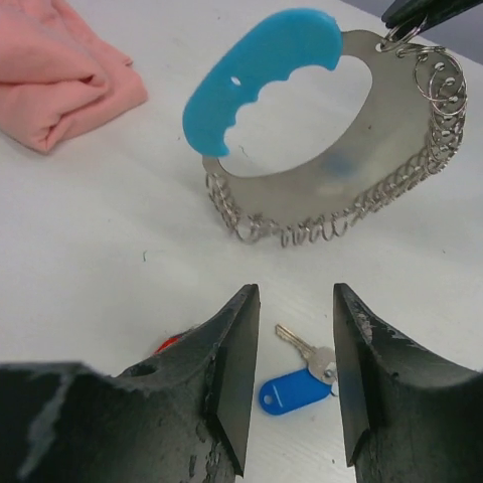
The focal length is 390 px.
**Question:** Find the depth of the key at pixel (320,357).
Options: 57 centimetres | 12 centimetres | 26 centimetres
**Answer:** 26 centimetres

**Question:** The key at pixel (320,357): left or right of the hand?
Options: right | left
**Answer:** right

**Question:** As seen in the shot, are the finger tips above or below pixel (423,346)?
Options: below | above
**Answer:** above

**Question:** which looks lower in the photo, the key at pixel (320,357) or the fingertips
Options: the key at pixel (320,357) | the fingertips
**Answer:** the key at pixel (320,357)

